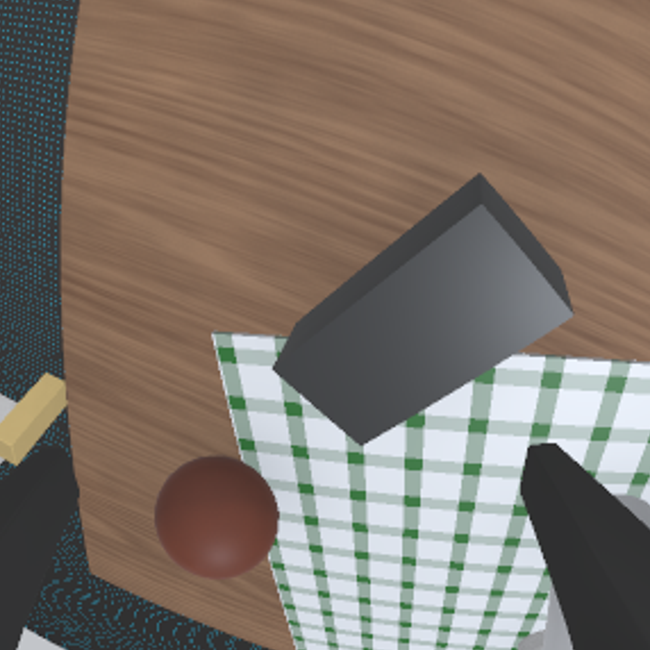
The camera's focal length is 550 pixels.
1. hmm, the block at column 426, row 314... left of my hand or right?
right
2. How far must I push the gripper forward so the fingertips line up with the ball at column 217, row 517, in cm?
7.0
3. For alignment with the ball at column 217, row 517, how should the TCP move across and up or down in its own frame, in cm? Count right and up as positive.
-3.8, -7.9
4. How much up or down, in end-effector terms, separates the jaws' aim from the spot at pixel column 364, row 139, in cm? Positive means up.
6.2
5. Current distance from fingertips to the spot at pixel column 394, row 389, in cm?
6.6
